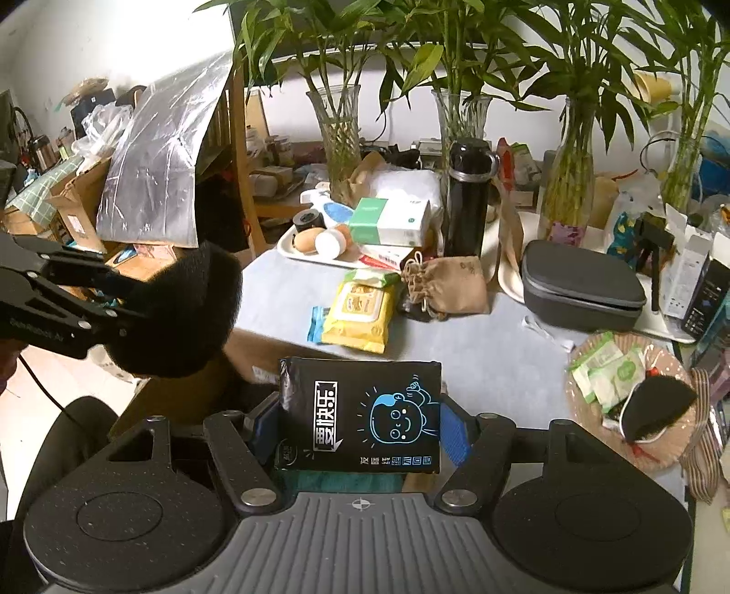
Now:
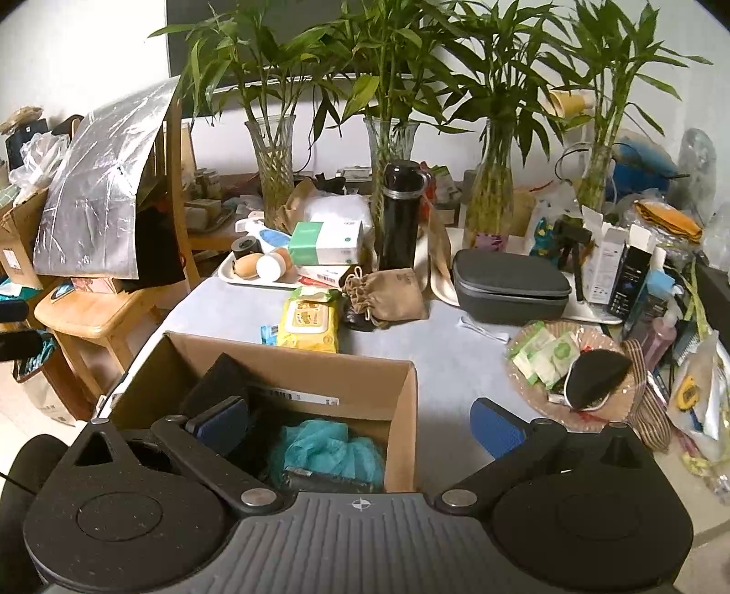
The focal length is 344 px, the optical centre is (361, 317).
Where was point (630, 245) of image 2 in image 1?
[713, 257]
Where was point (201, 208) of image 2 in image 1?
[271, 175]
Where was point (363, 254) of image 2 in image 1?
[429, 236]
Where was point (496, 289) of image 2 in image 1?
[565, 290]
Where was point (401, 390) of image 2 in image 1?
hidden
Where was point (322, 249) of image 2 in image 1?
[384, 229]
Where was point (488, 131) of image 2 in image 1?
[568, 111]
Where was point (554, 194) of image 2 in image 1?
[637, 187]
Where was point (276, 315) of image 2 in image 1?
[330, 296]
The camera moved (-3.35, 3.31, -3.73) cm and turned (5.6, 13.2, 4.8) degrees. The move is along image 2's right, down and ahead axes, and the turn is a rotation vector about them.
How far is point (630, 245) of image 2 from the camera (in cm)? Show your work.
In image 1: (713, 257)
Lens distortion: too large to triangulate
Depth by eye: about 48.2 cm
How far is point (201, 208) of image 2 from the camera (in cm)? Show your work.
In image 1: (271, 175)
Lens distortion: too large to triangulate
Depth by eye: about 103.9 cm
